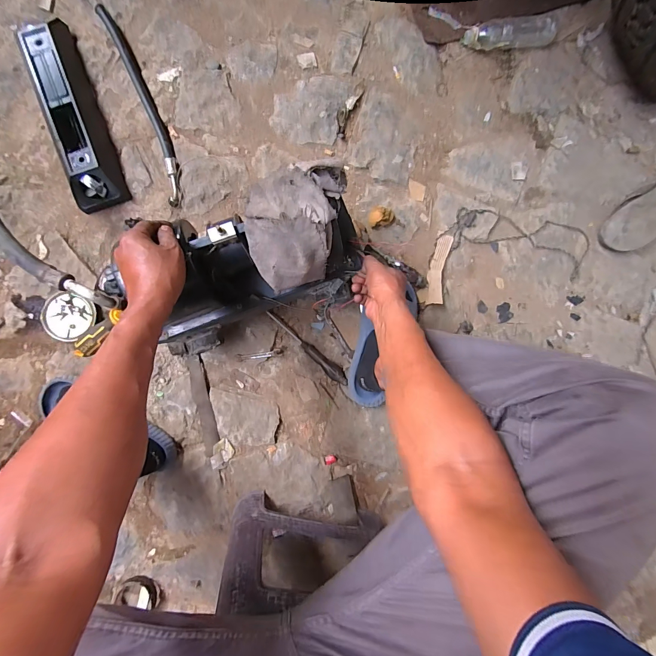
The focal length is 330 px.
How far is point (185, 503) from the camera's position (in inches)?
27.99

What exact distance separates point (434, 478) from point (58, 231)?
845 millimetres

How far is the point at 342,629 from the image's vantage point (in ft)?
1.147

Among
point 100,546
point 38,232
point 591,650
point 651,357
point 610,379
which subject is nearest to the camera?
point 591,650

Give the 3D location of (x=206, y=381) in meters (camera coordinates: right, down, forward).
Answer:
(-0.265, 0.116, 0.728)

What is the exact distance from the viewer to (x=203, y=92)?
28.03 inches

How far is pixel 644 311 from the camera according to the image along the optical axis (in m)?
0.795

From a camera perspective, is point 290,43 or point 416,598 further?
point 290,43

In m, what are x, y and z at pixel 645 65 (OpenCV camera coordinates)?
(0.571, -0.473, 0.596)

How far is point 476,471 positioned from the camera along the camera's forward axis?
0.968ft

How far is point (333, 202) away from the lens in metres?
0.455

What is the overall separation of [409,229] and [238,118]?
17.80 inches

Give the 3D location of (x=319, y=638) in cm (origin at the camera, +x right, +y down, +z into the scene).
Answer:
(-0.9, 31.4, 34.7)

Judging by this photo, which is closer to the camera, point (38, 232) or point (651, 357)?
point (38, 232)

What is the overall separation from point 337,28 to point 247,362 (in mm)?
768

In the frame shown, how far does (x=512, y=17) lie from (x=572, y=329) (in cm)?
68.9

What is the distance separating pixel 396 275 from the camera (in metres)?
0.501

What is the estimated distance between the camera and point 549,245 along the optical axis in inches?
29.53

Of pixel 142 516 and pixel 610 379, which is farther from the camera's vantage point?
pixel 142 516

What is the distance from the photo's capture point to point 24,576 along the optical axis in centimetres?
20.7

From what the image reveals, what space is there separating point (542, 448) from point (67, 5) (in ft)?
3.817

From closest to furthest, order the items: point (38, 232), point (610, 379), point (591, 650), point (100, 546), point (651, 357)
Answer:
1. point (591, 650)
2. point (100, 546)
3. point (610, 379)
4. point (38, 232)
5. point (651, 357)

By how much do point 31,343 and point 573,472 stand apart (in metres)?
0.941
